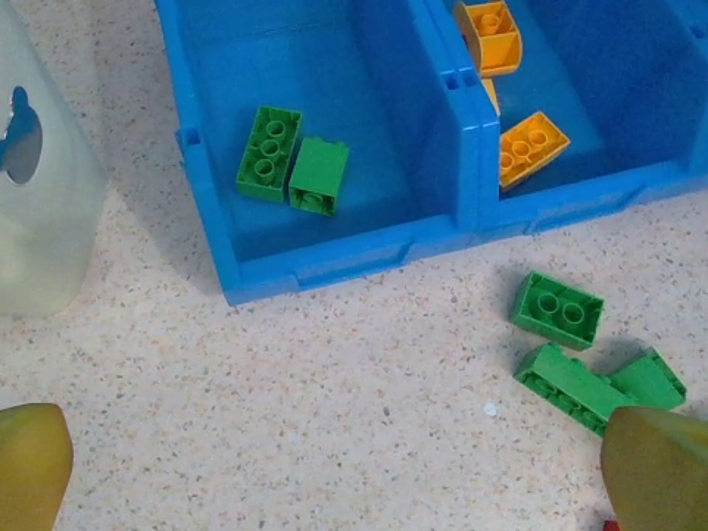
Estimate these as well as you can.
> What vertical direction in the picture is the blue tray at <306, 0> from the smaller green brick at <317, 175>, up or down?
Up.
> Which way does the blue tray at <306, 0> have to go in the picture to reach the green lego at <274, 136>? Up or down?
Down.
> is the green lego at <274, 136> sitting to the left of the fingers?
Yes.
